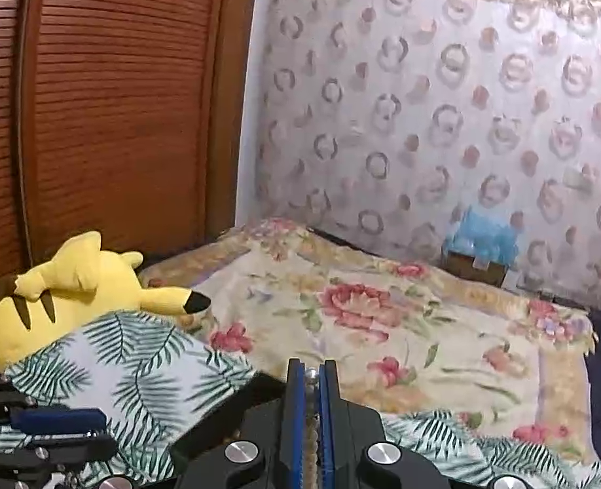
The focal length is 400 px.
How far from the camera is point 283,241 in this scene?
4.976 ft

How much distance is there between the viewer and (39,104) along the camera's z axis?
0.81 meters

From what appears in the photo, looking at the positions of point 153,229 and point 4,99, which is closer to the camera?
point 4,99

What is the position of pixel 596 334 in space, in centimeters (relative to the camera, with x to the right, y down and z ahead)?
(99.7, 28.5, 107.0)

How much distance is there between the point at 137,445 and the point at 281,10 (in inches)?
94.18

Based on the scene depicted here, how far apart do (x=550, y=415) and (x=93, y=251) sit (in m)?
1.09

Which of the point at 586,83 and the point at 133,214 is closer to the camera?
the point at 133,214

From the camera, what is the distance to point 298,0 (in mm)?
2058

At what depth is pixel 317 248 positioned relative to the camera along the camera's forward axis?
1.53 metres

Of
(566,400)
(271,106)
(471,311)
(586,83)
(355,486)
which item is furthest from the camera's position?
(271,106)

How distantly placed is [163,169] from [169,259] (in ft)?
1.00

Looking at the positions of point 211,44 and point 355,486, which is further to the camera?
point 211,44

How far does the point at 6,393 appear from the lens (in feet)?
0.60

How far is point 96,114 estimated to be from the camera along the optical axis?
97.6 centimetres

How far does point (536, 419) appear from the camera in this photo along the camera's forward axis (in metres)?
0.74

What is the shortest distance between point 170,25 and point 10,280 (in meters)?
0.90

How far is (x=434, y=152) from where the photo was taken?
196.5 cm

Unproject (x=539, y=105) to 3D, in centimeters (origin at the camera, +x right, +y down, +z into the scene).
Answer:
(115.6, -70.3, 164.1)

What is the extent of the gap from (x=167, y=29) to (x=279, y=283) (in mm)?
901

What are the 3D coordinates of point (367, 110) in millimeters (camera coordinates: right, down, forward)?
(354, -721, 2065)

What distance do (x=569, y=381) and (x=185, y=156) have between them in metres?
1.41

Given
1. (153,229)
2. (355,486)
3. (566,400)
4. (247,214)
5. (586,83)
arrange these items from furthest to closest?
(247,214) > (586,83) > (153,229) > (566,400) > (355,486)

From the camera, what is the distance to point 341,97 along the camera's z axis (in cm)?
211.0
